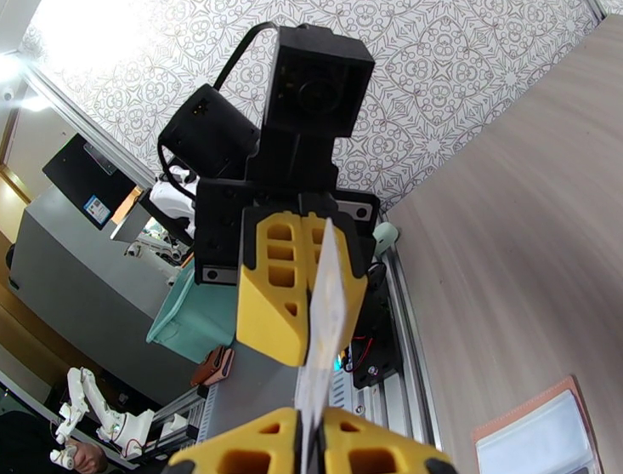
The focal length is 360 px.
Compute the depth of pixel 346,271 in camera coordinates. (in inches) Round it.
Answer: 6 in.
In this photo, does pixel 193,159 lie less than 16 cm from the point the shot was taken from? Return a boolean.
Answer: False
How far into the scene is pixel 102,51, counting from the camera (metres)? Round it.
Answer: Somewhere near 0.57 m.
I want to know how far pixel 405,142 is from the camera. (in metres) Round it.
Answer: It's 0.67 m away.
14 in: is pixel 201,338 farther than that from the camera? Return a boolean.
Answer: True
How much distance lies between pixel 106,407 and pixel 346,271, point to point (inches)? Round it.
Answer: Looks like 36 in.
